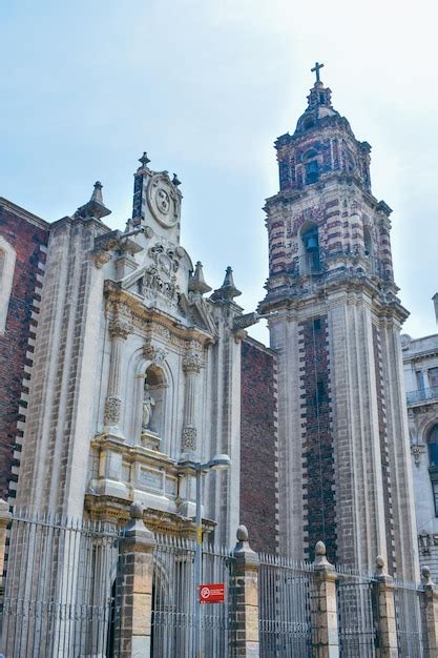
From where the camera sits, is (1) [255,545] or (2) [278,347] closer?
(1) [255,545]

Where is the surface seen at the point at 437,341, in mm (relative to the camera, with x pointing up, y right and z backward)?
(-659, 11917, -43781)

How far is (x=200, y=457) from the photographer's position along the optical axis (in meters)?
23.6

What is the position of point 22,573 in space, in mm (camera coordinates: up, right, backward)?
(-5248, -4221, -17250)

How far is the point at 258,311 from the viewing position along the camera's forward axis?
3183cm

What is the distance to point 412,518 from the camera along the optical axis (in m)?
29.0

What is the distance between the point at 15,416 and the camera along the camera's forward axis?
19.2 meters

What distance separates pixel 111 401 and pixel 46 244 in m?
4.57

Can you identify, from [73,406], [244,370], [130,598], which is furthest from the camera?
[244,370]

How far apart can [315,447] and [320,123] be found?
14.3 m

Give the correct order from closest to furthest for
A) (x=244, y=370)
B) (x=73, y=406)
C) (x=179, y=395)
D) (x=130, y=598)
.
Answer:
(x=130, y=598) → (x=73, y=406) → (x=179, y=395) → (x=244, y=370)

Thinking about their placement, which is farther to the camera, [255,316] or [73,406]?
[255,316]

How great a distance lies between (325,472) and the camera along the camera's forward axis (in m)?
28.0

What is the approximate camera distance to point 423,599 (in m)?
23.2

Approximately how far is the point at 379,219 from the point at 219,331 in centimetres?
1185

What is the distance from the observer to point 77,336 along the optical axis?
66.5ft

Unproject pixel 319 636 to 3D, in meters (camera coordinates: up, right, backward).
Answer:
(-6.71, 2.20, -17.53)

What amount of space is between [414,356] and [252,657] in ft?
101

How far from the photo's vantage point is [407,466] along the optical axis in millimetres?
29812

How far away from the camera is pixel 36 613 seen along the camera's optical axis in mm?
15164

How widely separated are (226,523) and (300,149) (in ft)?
58.7

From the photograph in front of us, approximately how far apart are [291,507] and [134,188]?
12.2 m
